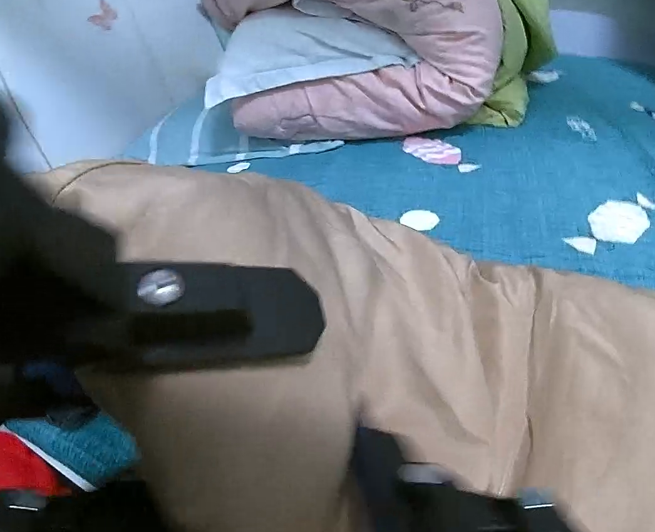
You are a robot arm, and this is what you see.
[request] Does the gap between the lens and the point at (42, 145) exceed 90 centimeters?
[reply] No
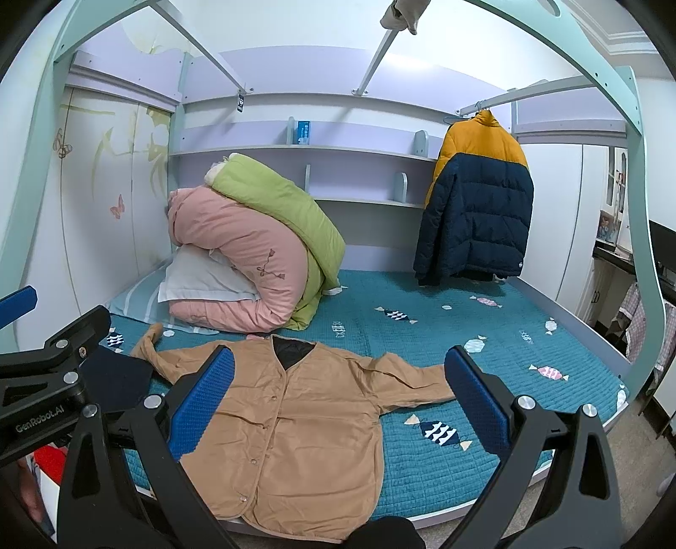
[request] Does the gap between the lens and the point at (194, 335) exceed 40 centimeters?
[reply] Yes
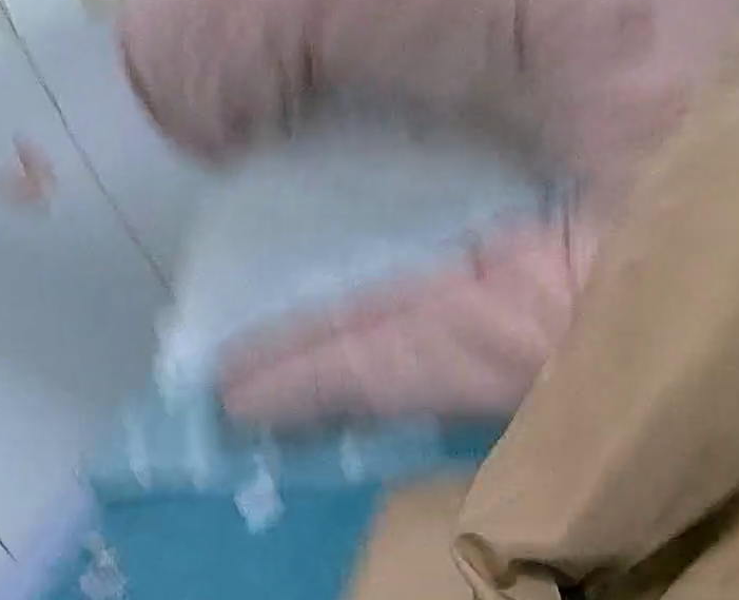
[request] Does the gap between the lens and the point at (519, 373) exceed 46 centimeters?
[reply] No
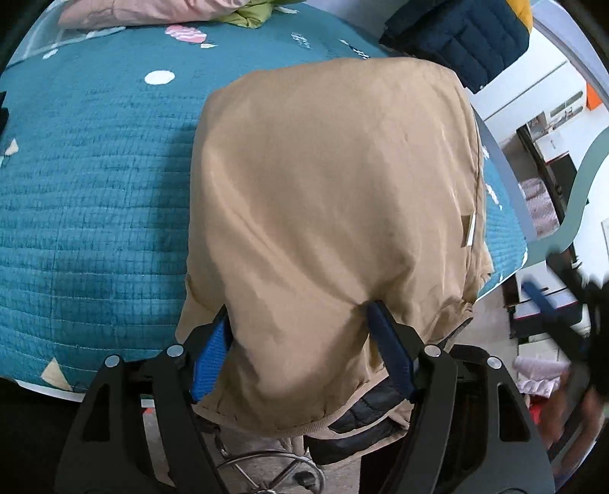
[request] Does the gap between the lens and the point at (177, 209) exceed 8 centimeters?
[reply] Yes
